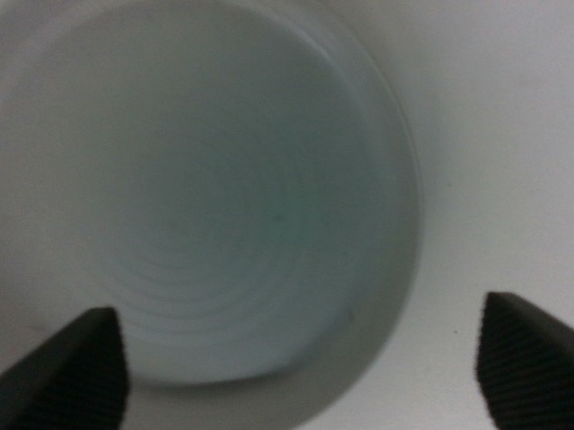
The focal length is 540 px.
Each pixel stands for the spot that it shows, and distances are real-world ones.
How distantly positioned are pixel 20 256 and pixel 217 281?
0.251 feet

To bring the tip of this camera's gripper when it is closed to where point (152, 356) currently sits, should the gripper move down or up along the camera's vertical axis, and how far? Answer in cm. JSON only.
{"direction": "down", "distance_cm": 2.1}

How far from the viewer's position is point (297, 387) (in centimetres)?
20.1

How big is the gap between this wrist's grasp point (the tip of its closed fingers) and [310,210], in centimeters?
8.4

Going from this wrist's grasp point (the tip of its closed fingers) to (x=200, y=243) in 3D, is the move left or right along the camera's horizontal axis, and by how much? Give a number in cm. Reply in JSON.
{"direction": "left", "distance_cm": 3.8}

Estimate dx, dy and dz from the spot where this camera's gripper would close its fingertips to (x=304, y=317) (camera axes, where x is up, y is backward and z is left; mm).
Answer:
(-6, -83, -1)

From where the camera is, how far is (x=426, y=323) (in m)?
0.199

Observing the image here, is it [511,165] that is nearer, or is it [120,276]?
[511,165]

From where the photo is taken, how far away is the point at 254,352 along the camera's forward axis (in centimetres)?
20.2

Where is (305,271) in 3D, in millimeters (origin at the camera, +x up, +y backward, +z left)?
(-21, -199, -7)

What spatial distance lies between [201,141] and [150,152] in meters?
0.020

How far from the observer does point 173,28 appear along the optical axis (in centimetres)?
19.7

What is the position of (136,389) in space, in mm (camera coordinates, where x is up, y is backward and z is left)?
(-69, -212, 59)

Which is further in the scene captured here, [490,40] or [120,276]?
[120,276]

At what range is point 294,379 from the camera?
20.1 centimetres

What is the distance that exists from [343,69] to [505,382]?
0.407ft

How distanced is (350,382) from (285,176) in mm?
80

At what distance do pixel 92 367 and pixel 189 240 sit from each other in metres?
0.103

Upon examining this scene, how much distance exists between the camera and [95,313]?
0.113 meters

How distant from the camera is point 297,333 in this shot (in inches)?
7.97

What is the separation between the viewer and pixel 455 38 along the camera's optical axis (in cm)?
18.5

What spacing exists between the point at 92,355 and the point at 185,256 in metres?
0.102

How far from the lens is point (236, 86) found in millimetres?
193

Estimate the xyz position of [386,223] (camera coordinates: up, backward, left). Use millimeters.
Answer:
(-3, -195, -36)
